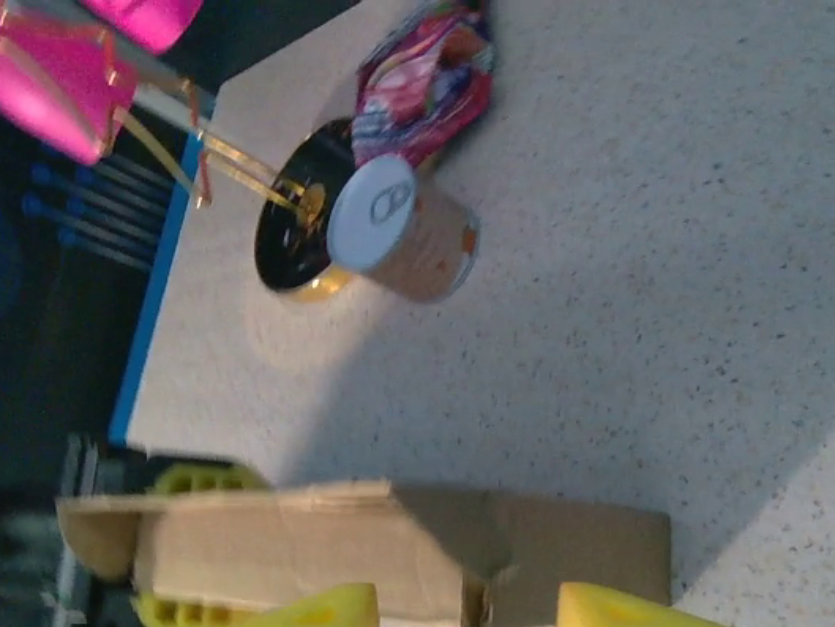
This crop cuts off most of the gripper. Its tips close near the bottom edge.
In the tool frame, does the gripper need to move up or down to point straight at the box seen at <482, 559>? Shift down.
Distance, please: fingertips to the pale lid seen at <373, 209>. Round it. Distance is 32 centimetres.
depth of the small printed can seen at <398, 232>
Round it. Close to 35 centimetres.
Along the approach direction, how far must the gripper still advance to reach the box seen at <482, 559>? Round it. 5 centimetres more.
